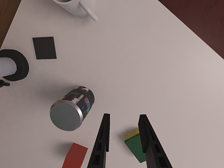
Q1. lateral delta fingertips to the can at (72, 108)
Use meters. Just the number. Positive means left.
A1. +0.095

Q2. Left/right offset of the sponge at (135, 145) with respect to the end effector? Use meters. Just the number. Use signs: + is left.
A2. -0.053

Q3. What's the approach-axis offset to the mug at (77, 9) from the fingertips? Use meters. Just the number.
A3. 0.209

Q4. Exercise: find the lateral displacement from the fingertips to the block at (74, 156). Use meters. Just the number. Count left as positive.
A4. +0.126

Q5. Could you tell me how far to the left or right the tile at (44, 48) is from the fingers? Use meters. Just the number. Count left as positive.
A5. +0.202

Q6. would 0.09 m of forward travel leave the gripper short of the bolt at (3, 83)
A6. Yes.

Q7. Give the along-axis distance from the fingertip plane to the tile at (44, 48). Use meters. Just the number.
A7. 0.240

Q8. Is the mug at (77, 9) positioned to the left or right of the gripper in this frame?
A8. left

